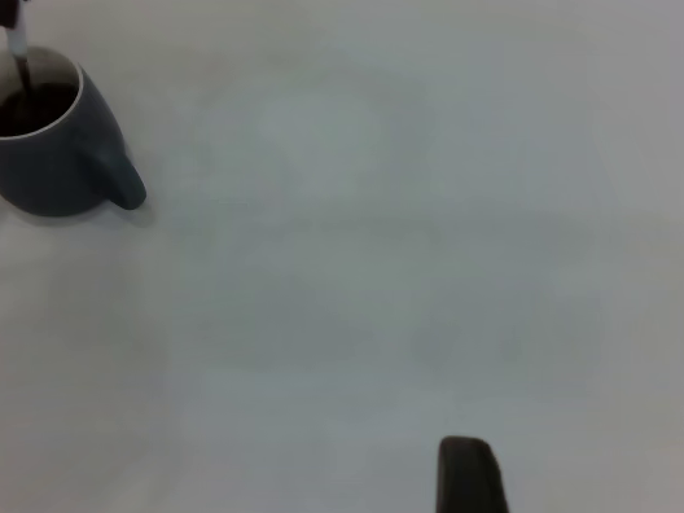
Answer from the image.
estimated depth of the grey cup at x=39, y=153 = 493 millimetres
distance camera to the spot at pixel x=610, y=413 = 482 millimetres
less depth (the spot at pixel x=325, y=416 vs the spot at pixel x=404, y=22) = the spot at pixel x=325, y=416
the spot at pixel x=333, y=345 range from camera = 504 millimetres
camera range to the spot at pixel x=132, y=209 = 555 millimetres
the spot at pixel x=242, y=257 observed depth = 537 millimetres
